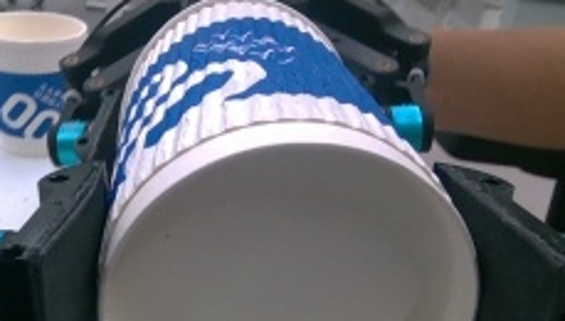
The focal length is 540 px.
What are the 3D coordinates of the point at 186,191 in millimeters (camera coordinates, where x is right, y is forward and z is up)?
(-13, 73, -4)

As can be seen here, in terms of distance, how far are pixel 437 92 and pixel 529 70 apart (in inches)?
2.22

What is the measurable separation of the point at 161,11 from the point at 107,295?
15.2cm

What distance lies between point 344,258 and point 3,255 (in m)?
0.048

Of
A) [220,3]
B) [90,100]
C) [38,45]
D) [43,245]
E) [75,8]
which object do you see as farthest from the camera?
[75,8]

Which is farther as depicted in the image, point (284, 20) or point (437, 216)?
point (284, 20)

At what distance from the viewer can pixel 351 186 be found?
0.075 m

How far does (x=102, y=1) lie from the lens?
3406mm

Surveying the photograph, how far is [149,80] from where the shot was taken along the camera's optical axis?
0.398 feet

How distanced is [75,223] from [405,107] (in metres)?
0.120

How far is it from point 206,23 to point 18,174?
0.291m

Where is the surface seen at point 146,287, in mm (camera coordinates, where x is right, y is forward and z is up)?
(-20, 76, -19)

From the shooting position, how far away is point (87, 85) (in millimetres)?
184

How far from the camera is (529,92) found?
0.361m

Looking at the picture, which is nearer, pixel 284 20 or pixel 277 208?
pixel 277 208

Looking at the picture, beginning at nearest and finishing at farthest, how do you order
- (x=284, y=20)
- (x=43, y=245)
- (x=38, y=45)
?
1. (x=43, y=245)
2. (x=284, y=20)
3. (x=38, y=45)

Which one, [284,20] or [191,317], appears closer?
[191,317]

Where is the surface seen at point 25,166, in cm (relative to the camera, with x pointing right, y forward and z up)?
(-19.0, 37.7, -0.4)

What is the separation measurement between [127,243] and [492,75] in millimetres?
330

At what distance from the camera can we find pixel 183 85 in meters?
0.096

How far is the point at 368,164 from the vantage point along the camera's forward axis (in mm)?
74

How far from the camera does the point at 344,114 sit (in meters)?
0.082

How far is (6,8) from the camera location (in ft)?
9.665
